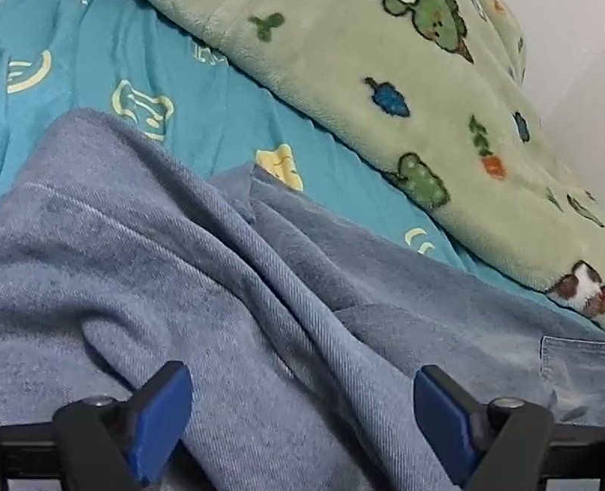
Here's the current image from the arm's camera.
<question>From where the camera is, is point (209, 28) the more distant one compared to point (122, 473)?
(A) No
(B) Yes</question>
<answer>B</answer>
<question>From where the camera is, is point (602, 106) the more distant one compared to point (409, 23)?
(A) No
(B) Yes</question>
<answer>B</answer>
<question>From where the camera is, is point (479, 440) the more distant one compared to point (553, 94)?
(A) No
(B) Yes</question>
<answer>A</answer>
